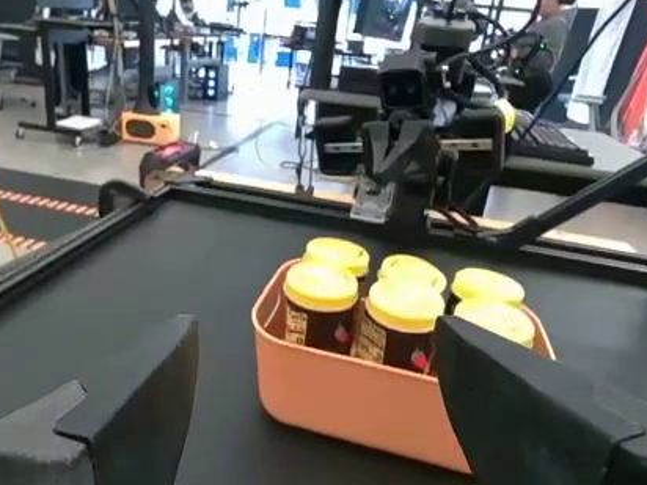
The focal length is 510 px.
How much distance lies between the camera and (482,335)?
96 millimetres

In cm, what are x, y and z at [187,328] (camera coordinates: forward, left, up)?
(9.6, 2.6, -1.7)

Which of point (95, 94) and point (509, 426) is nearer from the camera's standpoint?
point (509, 426)

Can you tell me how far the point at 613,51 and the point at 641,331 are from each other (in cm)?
515.3

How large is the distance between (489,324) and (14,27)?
15.152ft

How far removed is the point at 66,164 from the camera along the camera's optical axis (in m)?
3.549

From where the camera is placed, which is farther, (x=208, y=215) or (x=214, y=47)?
(x=214, y=47)

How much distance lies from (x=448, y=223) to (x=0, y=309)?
59.8 cm

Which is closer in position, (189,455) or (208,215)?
(189,455)

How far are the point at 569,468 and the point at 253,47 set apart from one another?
554.7 cm

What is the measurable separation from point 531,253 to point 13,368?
0.641 metres

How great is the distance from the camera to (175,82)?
4.666 meters

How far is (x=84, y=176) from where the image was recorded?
10.974 ft

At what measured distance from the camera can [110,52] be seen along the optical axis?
4.335 metres

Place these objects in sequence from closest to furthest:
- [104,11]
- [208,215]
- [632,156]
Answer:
[208,215], [632,156], [104,11]

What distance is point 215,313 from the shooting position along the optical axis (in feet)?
1.619

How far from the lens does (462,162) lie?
525 mm

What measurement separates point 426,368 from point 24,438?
0.307m

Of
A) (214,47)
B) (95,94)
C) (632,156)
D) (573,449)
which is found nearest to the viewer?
(573,449)

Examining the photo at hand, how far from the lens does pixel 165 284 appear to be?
1.735 ft

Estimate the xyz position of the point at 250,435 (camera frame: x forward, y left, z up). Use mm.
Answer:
(351, 52, -136)

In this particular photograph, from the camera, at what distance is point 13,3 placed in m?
4.129

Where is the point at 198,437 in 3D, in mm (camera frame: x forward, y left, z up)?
(341, 87, -135)
